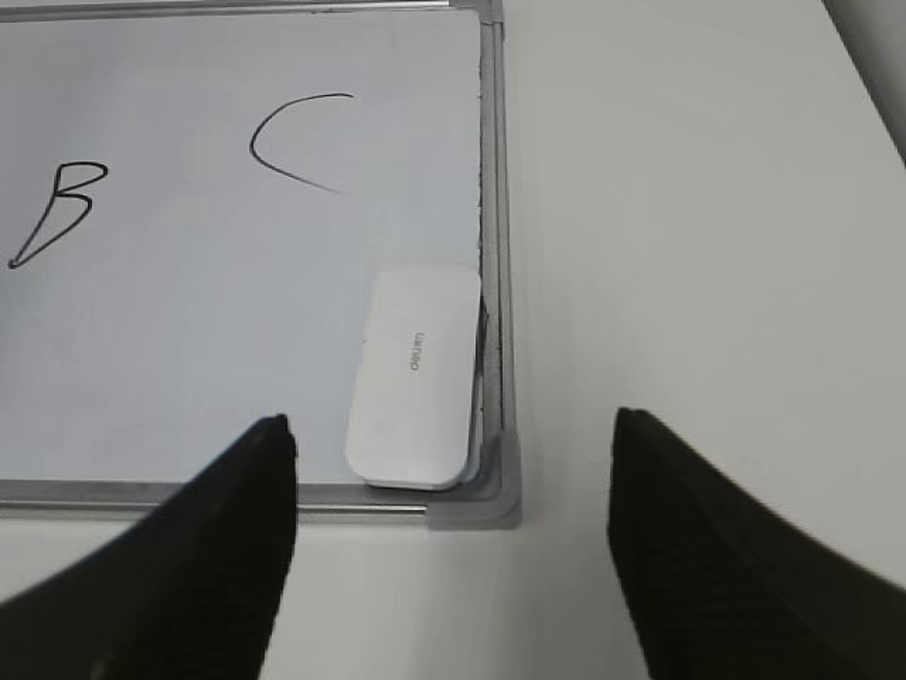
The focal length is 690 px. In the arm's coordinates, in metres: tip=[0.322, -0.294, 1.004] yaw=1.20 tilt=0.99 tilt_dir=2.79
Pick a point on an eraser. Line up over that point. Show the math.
Eraser: at (414, 380)
Spot straight below the gripper: (454, 641)
Error right in the image ≈ -0.019 m
Error up in the image ≈ 0.114 m
Image right, in the arm's axes = (cos(yaw), sin(yaw)) = (cos(1.20), sin(1.20)) = (0.362, 0.932)
Image up, in the arm's axes = (-sin(yaw), cos(yaw)) = (-0.932, 0.362)
Move = error right · image right + error up · image up = -0.019 · (0.362, 0.932) + 0.114 · (-0.932, 0.362) = (-0.113, 0.024) m
Target = tip + move = (0.322, -0.294) + (-0.113, 0.024) = (0.209, -0.270) m
Length of the move = √((-0.113)² + 0.024²) = 0.116 m
Lined up to begin with (within 0.02 m)? 0.116 ≥ 0.02, so no
